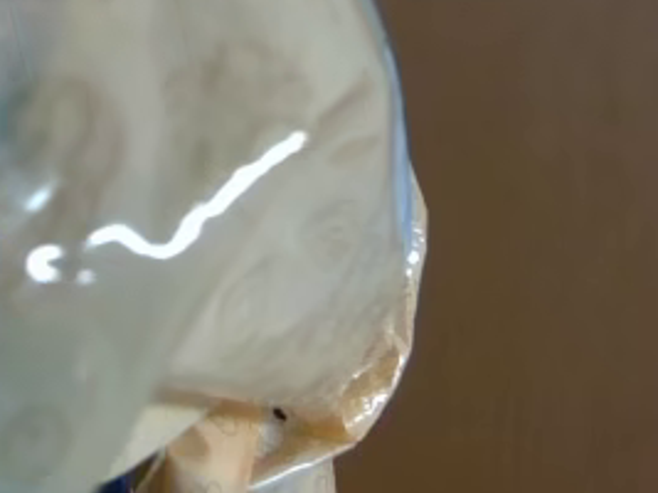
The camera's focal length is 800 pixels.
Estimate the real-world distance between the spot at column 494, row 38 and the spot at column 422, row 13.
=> 0.8in
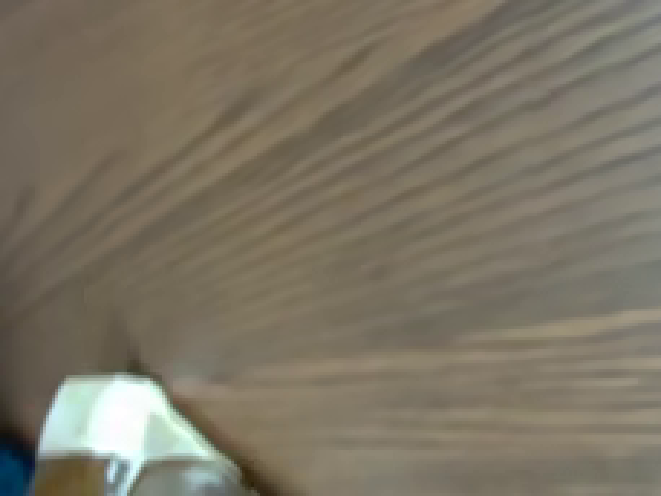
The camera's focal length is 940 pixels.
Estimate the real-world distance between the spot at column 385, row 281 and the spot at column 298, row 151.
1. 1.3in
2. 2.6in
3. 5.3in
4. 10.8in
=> 2
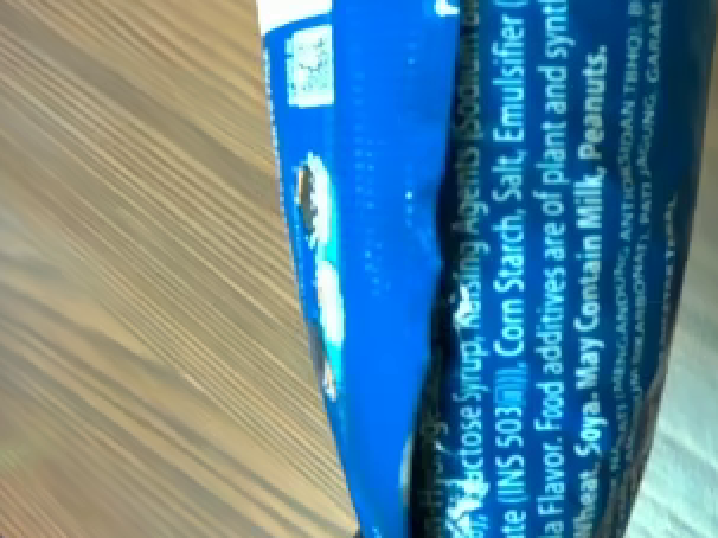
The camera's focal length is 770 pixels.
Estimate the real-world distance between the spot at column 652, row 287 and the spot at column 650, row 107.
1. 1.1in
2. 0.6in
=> 2
